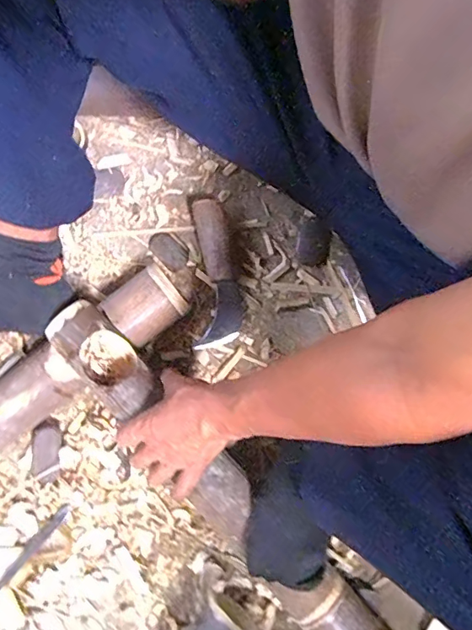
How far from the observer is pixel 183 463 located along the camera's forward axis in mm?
519

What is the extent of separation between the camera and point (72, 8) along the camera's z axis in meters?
0.367

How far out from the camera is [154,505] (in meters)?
0.608

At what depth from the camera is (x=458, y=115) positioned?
21.4 cm

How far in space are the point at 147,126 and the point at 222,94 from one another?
29.6cm

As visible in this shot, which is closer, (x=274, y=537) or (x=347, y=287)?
(x=274, y=537)

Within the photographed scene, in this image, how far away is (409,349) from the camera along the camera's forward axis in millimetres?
282

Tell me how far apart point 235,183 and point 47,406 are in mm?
401

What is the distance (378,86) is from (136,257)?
464 millimetres

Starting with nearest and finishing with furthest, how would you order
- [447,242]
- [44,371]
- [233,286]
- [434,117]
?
[434,117] → [447,242] → [44,371] → [233,286]

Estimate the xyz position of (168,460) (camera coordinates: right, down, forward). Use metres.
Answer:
(-0.073, 0.155, 0.518)

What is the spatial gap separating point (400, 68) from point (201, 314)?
456mm

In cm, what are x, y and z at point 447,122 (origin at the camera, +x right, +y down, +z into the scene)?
(10.2, -9.3, 22.4)

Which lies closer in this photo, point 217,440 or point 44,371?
point 217,440

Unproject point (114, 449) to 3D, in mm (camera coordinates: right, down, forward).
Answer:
(-154, 166, 597)

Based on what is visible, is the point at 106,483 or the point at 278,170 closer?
the point at 278,170

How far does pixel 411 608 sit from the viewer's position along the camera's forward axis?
0.610m

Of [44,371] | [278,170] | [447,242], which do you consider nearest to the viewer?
[447,242]

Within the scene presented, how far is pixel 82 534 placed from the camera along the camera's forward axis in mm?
592

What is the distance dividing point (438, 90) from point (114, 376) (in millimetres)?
477

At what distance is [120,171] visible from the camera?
67.6 centimetres

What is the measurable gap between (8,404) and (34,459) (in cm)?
8.7

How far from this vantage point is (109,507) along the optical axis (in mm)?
601
